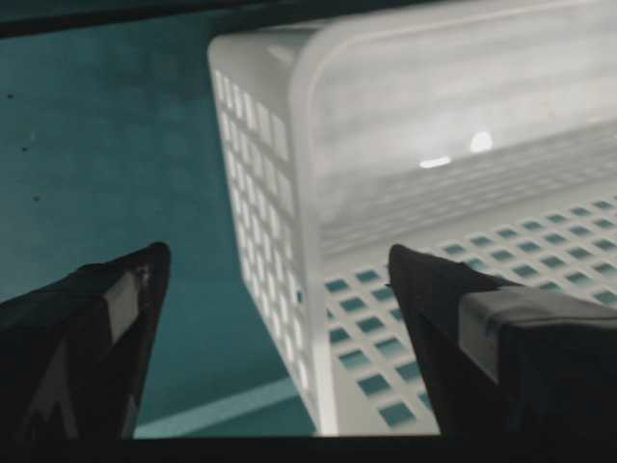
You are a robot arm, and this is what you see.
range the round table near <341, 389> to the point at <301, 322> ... round table not found
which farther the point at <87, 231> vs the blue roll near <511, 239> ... not visible
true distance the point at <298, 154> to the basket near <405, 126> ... 6.1 inches
